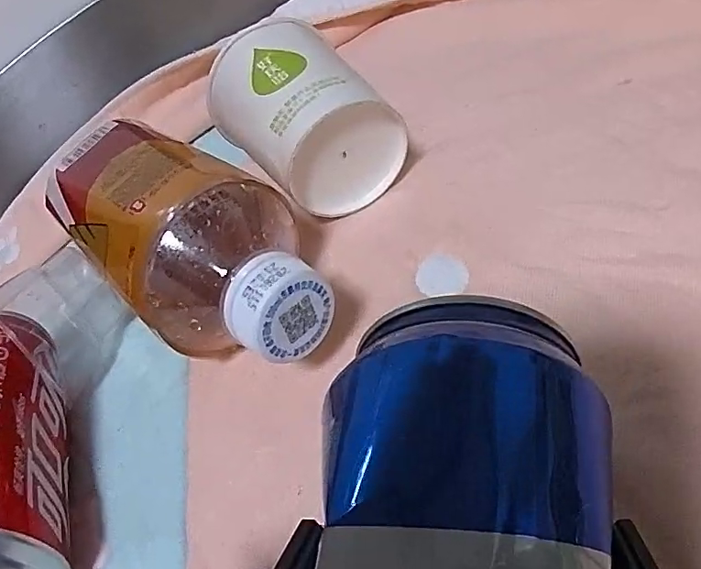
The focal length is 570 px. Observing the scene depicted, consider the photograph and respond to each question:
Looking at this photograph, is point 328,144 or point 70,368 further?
point 70,368

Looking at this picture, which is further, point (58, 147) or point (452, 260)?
point (58, 147)

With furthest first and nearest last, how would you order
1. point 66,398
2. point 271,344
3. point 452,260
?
point 66,398, point 452,260, point 271,344

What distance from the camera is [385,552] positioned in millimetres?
74

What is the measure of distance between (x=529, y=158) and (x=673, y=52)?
12.3 cm

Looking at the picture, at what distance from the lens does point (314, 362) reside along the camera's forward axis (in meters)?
0.193

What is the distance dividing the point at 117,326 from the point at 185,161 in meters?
0.101

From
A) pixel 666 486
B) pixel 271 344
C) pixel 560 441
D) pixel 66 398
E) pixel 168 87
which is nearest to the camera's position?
pixel 560 441

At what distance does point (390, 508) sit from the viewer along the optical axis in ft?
0.257

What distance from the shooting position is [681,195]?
18.2 cm

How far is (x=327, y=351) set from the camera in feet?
0.636

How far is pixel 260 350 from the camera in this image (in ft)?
0.532

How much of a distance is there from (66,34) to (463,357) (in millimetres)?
396

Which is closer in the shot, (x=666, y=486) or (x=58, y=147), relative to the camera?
(x=666, y=486)

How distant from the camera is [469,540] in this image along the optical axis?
0.071 metres

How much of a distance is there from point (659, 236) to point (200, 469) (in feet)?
0.583

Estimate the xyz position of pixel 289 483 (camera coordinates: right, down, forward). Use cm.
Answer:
(-2.0, 6.0, 16.5)

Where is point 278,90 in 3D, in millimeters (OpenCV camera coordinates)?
(-31, -78, 217)

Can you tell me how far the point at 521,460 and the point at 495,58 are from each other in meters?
0.273

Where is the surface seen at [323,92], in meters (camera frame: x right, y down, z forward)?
(-0.013, -0.075, 0.210)

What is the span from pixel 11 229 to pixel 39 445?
9.45 inches

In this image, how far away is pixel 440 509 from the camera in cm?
7.5

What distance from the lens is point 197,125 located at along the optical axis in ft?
1.182
